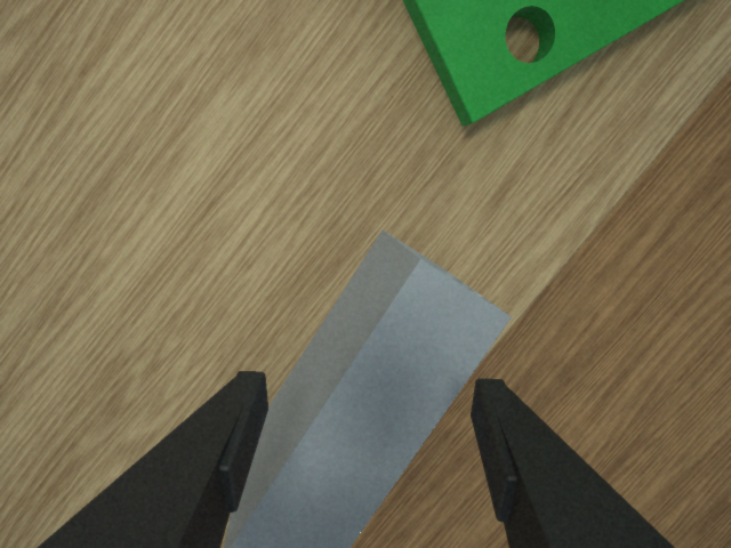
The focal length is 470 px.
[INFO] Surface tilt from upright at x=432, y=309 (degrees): 90
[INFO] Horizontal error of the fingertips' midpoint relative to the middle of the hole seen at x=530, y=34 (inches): 5.4
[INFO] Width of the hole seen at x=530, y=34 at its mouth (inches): 0.9
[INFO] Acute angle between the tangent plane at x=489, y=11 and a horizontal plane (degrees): 0
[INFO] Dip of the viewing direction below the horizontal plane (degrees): 75
